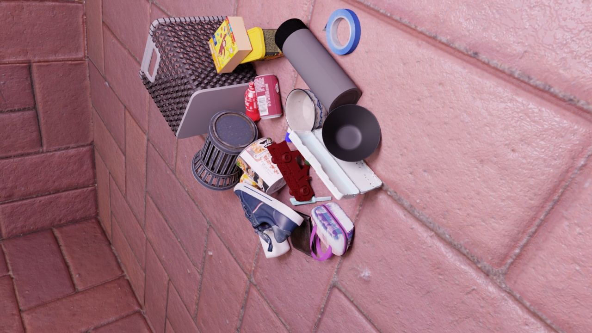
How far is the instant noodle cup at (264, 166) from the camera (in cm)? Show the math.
Edge pixels: (249, 145), (281, 188)
Physical size parallel to the image plane ≈ 15.1 cm
Apparent size = √((281 - 249)² + (188 - 145)²) = 54 px
Focal length ≈ 420 px
Depth = focal length × physical size / apparent size = 420 × 15.1 / 54 = 117.4 cm
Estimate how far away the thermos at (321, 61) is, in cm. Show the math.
Edge pixels: (285, 20), (355, 104)
Physical size parallel to the image plane ≈ 24.5 cm
Apparent size = √((355 - 285)² + (104 - 20)²) = 109 px
Depth = focal length × physical size / apparent size = 420 × 24.5 / 109 = 94.4 cm
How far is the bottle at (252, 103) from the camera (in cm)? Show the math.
Edge pixels: (249, 82), (255, 121)
Physical size parallel to the image plane ≈ 11.1 cm
Apparent size = √((255 - 249)² + (121 - 82)²) = 39 px
Depth = focal length × physical size / apparent size = 420 × 11.1 / 39 = 119.5 cm
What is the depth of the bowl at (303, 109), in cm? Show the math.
Edge pixels: (284, 112), (327, 112)
Physical size parallel to the image plane ≈ 10.3 cm
Apparent size = 327 - 284 = 43 px
Depth = focal length × physical size / apparent size = 420 × 10.3 / 43 = 100.6 cm
